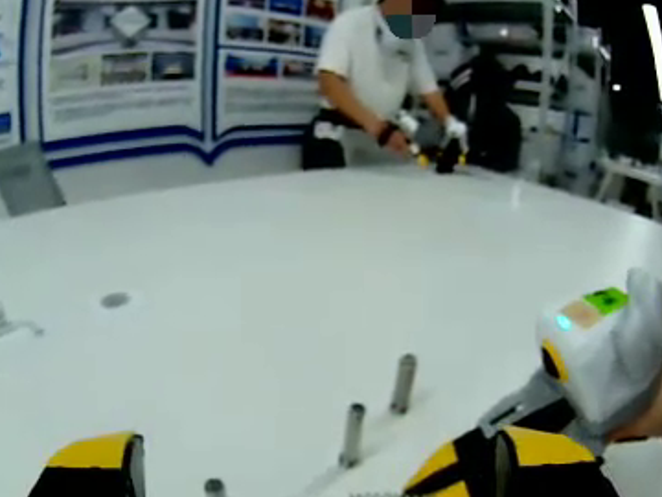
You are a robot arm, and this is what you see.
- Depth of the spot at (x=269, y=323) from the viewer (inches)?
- 17.3 inches
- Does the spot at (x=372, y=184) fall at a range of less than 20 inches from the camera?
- No
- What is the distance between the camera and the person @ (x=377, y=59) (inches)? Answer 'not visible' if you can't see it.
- 56.7 inches
